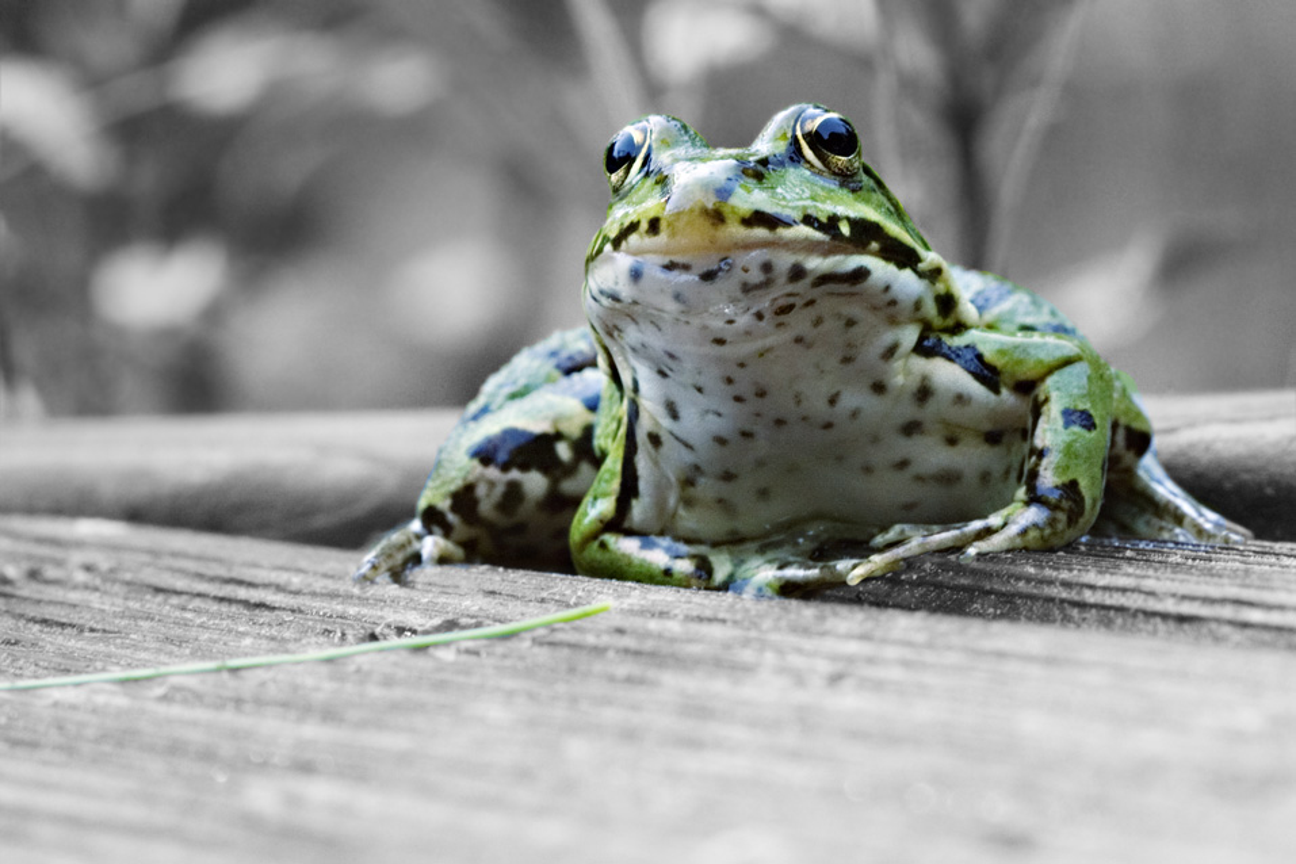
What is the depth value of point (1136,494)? Roughly 151mm
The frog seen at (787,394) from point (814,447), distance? Roughly 6mm
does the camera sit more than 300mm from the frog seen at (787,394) No
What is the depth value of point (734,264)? Roughly 128mm
